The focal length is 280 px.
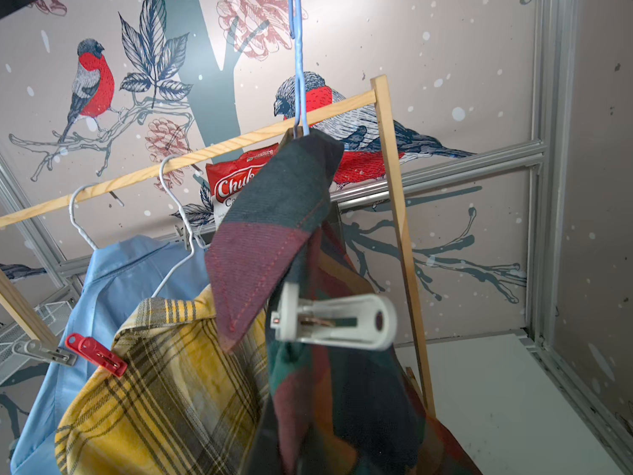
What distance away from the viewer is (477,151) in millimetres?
636

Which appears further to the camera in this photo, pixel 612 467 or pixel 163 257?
pixel 612 467

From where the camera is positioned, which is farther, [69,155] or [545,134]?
[69,155]

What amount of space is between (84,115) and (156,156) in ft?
0.591

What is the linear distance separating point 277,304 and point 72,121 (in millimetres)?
816

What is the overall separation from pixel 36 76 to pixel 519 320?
1.273 m

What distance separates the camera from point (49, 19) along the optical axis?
1.743 ft

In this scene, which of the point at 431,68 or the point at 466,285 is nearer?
the point at 431,68

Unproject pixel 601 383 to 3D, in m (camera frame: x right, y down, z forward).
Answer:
(0.547, 0.266, 0.619)

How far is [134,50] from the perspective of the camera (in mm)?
560

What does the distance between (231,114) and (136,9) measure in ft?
0.839

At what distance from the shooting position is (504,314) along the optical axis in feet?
2.579

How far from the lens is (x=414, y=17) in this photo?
54.0 centimetres

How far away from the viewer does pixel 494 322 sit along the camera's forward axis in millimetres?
793

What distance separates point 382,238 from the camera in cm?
73.4

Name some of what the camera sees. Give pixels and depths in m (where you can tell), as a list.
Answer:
- yellow plaid shirt (162, 406): 0.258 m
- dark plaid shirt (337, 406)

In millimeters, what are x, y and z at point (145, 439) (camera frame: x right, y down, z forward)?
(-153, 169, 237)

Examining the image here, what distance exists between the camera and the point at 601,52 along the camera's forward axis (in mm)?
470
